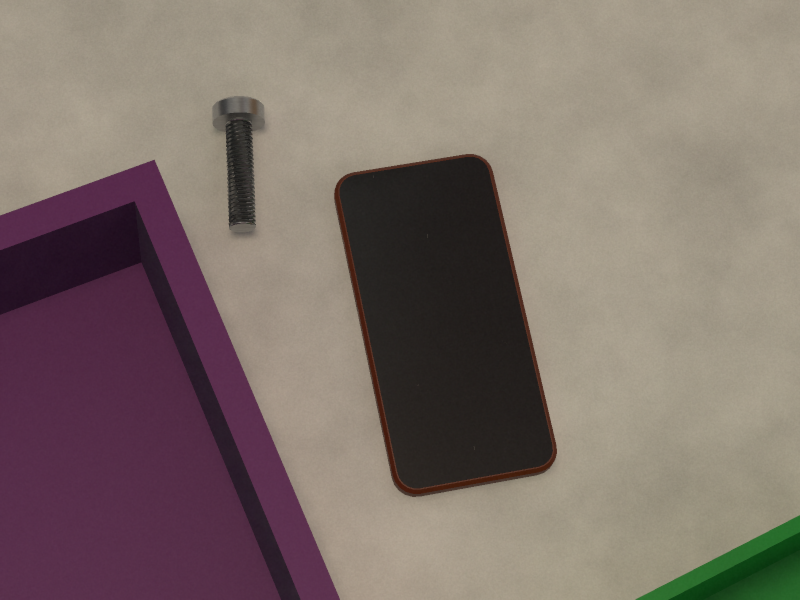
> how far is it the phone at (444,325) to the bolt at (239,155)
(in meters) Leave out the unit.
0.115
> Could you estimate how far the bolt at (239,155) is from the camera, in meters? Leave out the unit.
0.943
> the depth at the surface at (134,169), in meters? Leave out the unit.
0.875
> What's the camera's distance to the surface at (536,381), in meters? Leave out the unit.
0.929
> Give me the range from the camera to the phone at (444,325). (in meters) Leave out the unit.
0.934
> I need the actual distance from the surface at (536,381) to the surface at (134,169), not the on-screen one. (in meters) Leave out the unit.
0.193
